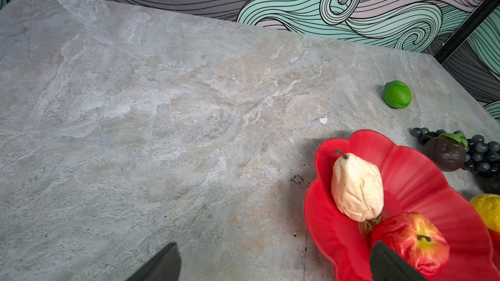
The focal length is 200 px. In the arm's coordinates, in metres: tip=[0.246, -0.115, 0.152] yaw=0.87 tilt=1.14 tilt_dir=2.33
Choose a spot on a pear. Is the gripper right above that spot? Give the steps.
Pear: at (356, 186)
Where the gripper would land: (239, 280)
Gap right in the picture ≈ 0.122 m
Gap up in the picture ≈ 0.083 m
Picture right, in the arm's axes = (cos(yaw), sin(yaw)) = (cos(0.87), sin(0.87)) = (0.645, 0.764)
Picture up, in the arm's axes = (-sin(yaw), cos(yaw)) = (-0.764, 0.645)
Move = gap right * picture right + gap up * picture up = 0.122 * (0.645, 0.764) + 0.083 * (-0.764, 0.645) = (0.015, 0.147) m
Target = tip + move = (0.246, -0.115) + (0.015, 0.147) = (0.261, 0.032) m
Distance to move = sqrt(0.015^2 + 0.147^2) = 0.148 m
Lined up (within 0.02 m)? 0.148 >= 0.02, so no
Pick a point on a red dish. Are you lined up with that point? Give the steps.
Red dish: at (417, 189)
Where the gripper would land: (239, 280)
Gap right in the picture ≈ 0.263 m
Gap up in the picture ≈ 0.111 m
Picture right, in the arm's axes = (cos(yaw), sin(yaw)) = (cos(0.87), sin(0.87)) = (0.645, 0.764)
Picture up, in the arm's axes = (-sin(yaw), cos(yaw)) = (-0.764, 0.645)
Move = gap right * picture right + gap up * picture up = 0.263 * (0.645, 0.764) + 0.111 * (-0.764, 0.645) = (0.085, 0.273) m
Target = tip + move = (0.246, -0.115) + (0.085, 0.273) = (0.331, 0.158) m
Distance to move = sqrt(0.085^2 + 0.273^2) = 0.286 m
Lined up (within 0.02 m)? 0.286 >= 0.02, so no
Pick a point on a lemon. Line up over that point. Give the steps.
Lemon: at (498, 209)
Where the gripper would land: (239, 280)
Gap right in the picture ≈ 0.375 m
Gap up in the picture ≈ 0.084 m
Picture right, in the arm's axes = (cos(yaw), sin(yaw)) = (cos(0.87), sin(0.87)) = (0.645, 0.764)
Picture up, in the arm's axes = (-sin(yaw), cos(yaw)) = (-0.764, 0.645)
Move = gap right * picture right + gap up * picture up = 0.375 * (0.645, 0.764) + 0.084 * (-0.764, 0.645) = (0.178, 0.341) m
Target = tip + move = (0.246, -0.115) + (0.178, 0.341) = (0.424, 0.226) m
Distance to move = sqrt(0.178^2 + 0.341^2) = 0.385 m
Lined up before moving (within 0.02 m)? 0.385 >= 0.02, so no
